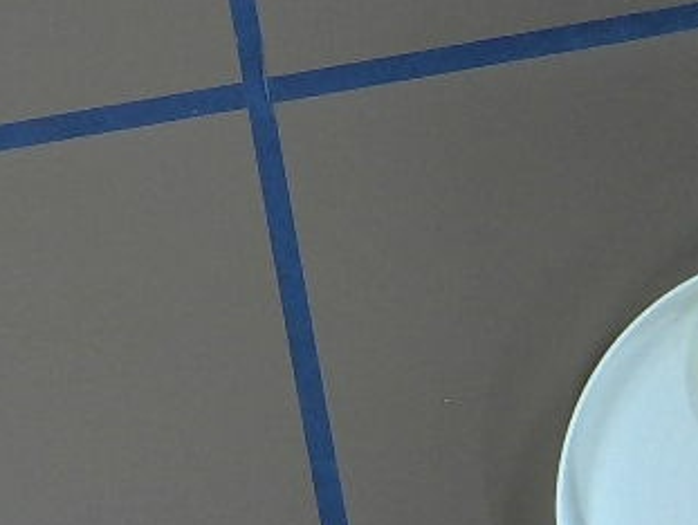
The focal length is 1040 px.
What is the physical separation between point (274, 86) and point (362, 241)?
0.067 metres

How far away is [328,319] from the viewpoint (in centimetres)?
39.7

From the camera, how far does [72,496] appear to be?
0.387m

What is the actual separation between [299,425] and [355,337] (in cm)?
3.9

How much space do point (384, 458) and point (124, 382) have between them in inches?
3.97

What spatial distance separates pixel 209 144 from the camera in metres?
0.389

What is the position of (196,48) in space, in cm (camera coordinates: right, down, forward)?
(-5.7, -8.1, 38.7)

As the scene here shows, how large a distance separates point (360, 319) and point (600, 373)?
0.290ft

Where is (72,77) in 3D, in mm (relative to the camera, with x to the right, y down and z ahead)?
(-104, -70, 382)

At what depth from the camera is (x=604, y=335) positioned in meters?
0.407

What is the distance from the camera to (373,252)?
39.9 cm

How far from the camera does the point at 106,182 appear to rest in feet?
1.263

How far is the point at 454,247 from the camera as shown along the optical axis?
40.2 centimetres

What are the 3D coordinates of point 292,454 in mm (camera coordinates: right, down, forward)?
(-21, 71, 397)

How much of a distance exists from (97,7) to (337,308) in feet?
0.480

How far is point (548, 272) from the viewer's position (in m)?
0.406

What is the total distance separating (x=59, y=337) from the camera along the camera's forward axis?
385mm

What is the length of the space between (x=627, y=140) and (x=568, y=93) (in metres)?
0.028
